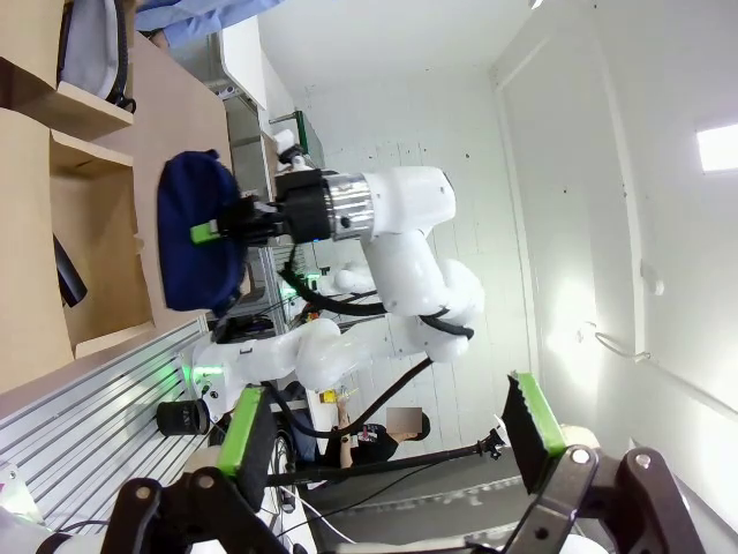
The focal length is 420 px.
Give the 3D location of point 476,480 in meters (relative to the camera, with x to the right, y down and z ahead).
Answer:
(0.889, 1.627, 3.115)

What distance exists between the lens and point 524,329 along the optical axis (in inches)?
146.47

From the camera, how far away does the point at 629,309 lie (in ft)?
7.249

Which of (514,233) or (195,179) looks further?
(514,233)

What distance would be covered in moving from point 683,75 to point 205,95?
199.9cm

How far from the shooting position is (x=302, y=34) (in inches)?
102.03

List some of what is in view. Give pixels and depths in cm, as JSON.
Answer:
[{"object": "grey pouch", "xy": [87, 47], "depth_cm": 37.1}]

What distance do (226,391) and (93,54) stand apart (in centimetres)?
85.8

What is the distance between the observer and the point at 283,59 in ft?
9.604

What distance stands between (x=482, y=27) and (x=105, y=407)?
3297 mm

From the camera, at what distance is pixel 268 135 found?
6.739ft

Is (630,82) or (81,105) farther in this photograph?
(630,82)

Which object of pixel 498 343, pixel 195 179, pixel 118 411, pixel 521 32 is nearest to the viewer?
pixel 195 179

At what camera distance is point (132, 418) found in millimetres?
718

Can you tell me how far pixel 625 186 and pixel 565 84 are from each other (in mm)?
914

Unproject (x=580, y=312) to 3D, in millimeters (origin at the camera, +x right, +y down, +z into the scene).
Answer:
(1558, 212, 2809)

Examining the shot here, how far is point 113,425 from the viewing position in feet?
2.140

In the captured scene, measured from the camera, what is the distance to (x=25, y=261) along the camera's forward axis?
287mm
